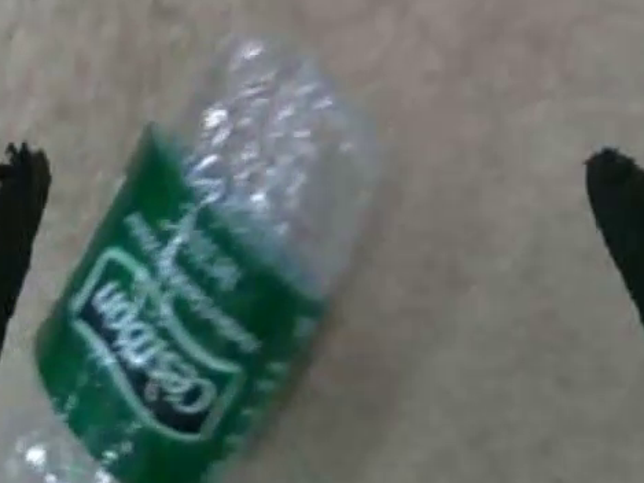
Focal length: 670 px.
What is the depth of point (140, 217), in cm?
15.8
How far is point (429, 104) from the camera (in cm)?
21.0
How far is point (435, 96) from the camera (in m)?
0.210
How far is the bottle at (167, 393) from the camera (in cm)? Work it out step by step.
Real size ≈ 5.5 cm
Edge pixels: (42, 328), (248, 436)
Apparent size = sqrt((248 - 42)^2 + (436 - 328)^2) = 233 px
Depth = focal length * real size / apparent size = 670 * 5.5 / 233 = 15.8 cm
